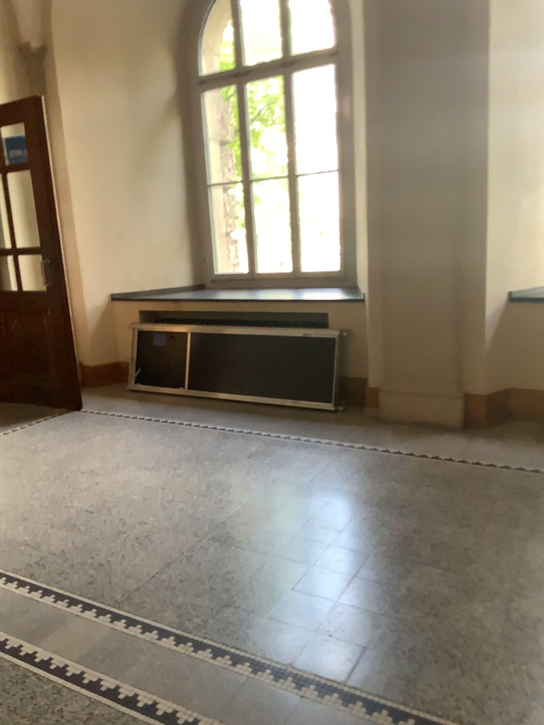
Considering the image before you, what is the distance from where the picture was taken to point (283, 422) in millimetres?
4648

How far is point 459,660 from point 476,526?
949mm

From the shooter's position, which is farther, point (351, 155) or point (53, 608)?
point (351, 155)

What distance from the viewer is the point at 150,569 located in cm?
266

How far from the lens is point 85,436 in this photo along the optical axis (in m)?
4.63

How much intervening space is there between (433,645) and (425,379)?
2516 millimetres

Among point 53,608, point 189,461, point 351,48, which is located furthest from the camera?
point 351,48

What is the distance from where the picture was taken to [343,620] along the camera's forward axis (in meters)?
2.23

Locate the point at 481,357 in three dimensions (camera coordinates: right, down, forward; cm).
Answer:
(153, 2, 434)

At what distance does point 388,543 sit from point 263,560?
0.58 metres

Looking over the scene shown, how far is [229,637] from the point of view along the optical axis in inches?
85.3

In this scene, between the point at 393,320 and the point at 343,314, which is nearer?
the point at 393,320

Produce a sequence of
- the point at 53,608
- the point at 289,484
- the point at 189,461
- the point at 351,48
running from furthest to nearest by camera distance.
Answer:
the point at 351,48
the point at 189,461
the point at 289,484
the point at 53,608

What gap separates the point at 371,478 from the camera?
11.5 ft

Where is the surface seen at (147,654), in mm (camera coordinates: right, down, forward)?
(-435, 1056, 2098)

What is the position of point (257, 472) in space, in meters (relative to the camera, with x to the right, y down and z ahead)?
(-0.08, 0.73, 3.68)

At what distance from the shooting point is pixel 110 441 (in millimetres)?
4441

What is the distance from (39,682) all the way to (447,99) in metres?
3.95

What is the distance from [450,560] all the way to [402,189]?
2.61 metres

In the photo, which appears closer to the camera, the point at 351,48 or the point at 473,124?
the point at 473,124

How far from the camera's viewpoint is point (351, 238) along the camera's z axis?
15.7ft

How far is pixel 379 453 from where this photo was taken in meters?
3.92

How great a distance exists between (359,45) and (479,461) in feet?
9.65
